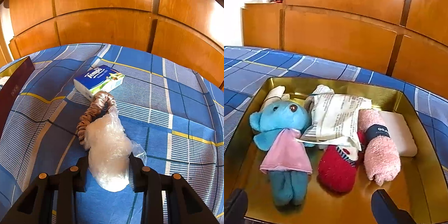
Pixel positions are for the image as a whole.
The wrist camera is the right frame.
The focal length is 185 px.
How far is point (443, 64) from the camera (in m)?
0.377
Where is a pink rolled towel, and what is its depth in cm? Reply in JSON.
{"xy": [381, 152], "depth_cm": 22.0}
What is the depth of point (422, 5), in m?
0.309
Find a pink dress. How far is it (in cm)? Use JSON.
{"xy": [285, 140], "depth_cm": 22.4}
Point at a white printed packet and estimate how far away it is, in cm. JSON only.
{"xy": [337, 119], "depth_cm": 22.6}
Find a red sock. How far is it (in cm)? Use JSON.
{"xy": [337, 170], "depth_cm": 22.3}
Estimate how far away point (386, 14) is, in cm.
37.6
